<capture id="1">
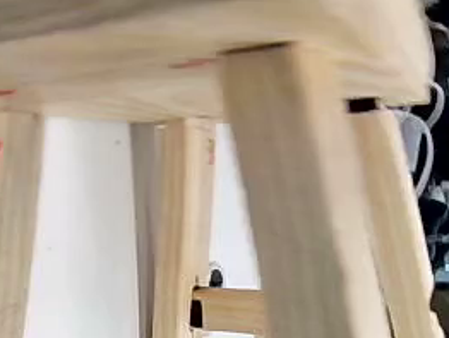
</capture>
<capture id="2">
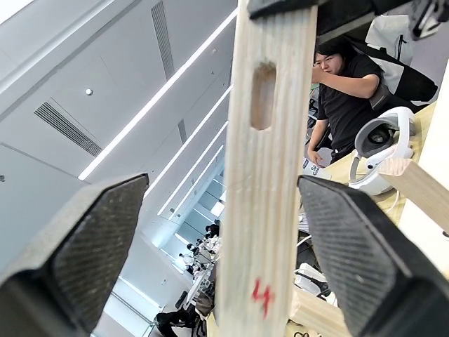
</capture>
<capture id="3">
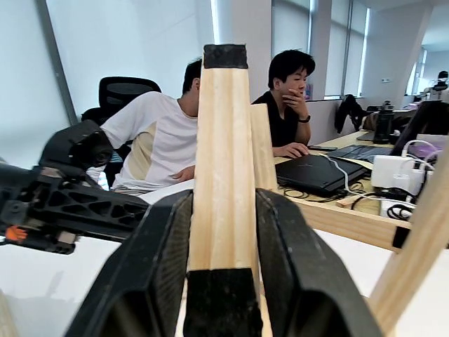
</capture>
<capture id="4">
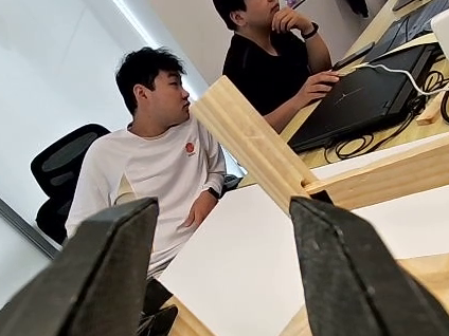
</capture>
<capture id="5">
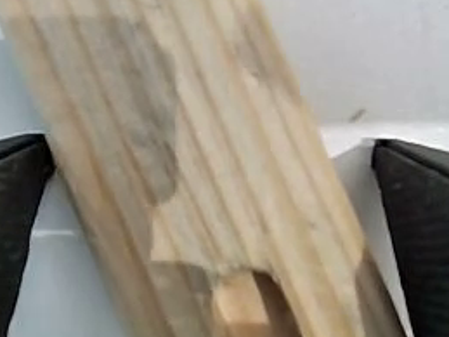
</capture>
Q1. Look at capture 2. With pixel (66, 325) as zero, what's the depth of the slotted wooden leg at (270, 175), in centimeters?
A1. ~4.2 cm

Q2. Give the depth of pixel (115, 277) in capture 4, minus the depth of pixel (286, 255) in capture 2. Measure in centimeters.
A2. -3.2 cm

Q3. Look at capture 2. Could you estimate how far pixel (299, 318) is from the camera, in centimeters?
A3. ~20.8 cm

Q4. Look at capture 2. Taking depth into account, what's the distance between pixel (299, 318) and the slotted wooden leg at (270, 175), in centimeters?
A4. ~18.2 cm

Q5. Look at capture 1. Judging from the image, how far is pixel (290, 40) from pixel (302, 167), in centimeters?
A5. ~1.9 cm

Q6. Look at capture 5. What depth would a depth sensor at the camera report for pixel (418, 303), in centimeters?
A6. ~8.5 cm

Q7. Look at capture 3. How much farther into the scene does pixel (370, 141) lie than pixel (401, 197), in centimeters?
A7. ~73.1 cm

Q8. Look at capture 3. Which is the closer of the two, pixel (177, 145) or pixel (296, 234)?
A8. Pixel (296, 234)

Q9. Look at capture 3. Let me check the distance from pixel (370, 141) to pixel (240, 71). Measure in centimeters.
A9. ~135.0 cm

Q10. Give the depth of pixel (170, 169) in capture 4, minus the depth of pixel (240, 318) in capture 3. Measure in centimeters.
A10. 97.8 cm

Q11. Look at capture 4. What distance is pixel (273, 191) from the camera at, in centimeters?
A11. ~21.8 cm

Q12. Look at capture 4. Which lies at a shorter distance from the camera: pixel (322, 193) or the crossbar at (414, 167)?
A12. The crossbar at (414, 167)

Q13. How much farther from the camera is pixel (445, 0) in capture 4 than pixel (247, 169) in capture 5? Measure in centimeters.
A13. 80.1 cm

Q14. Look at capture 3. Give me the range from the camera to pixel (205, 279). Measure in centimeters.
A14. ~7.9 cm

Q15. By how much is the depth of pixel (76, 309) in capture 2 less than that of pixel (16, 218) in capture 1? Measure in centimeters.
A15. 7.8 cm

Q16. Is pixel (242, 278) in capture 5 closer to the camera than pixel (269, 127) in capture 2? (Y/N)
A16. Y

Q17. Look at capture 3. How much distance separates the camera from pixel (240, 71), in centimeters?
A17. ~12.2 cm

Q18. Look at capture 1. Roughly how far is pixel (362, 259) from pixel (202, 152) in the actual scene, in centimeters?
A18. ~21.9 cm

